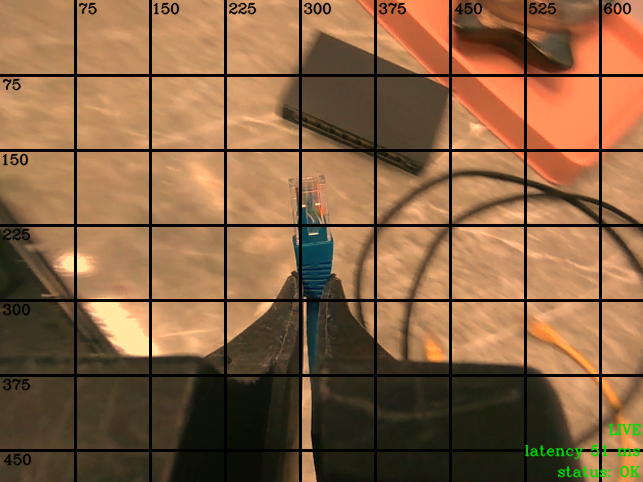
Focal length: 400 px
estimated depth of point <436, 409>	1.2 inches.
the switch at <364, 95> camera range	15.9 inches.
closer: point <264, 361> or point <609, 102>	Point <264, 361>.
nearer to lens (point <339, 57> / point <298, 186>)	Point <298, 186>.
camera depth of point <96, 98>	15.4 inches.
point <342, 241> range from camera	15.2 inches.
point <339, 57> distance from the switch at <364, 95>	2.0 inches.
